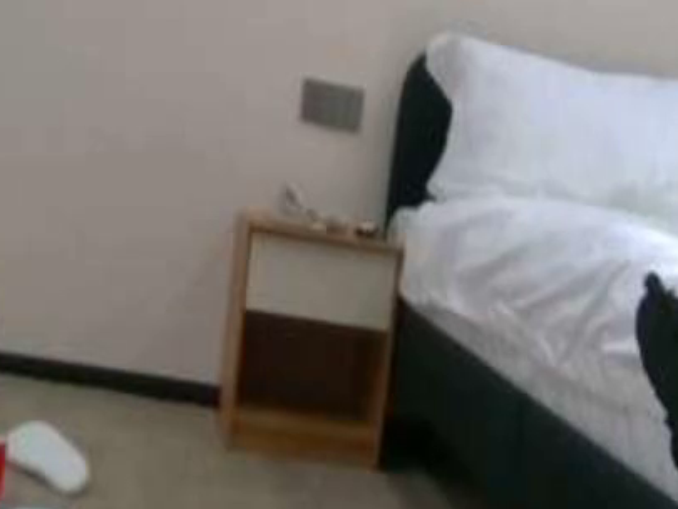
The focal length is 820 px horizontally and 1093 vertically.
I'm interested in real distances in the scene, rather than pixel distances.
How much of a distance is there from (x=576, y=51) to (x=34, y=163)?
5.125ft

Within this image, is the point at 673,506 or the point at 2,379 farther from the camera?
the point at 2,379

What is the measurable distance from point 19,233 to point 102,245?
23.2 cm

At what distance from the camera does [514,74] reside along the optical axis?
2.24 m

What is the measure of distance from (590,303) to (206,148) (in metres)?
1.32

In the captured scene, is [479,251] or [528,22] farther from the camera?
[528,22]

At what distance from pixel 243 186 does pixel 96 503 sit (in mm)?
920

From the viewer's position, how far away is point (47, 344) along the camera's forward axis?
2.22 metres

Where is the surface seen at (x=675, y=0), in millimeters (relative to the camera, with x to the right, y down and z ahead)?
(955, -541, 2491)

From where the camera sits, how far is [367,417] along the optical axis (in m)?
2.16

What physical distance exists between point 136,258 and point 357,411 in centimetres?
69.8

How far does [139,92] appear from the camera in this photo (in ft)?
7.30

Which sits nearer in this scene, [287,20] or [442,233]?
[442,233]

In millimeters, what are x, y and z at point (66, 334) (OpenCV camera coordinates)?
(-778, 169, 2231)

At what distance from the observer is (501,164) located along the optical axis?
214.0 centimetres

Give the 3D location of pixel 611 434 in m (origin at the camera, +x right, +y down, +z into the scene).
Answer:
(0.375, 0.190, 1.166)

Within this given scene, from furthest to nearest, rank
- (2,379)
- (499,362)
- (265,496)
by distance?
1. (2,379)
2. (265,496)
3. (499,362)

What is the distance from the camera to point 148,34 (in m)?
2.22

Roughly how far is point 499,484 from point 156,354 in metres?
1.14

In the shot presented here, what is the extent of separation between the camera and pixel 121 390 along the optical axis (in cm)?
228.3

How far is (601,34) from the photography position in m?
2.47

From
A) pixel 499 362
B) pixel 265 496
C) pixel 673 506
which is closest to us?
pixel 673 506

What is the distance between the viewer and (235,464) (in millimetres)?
1939
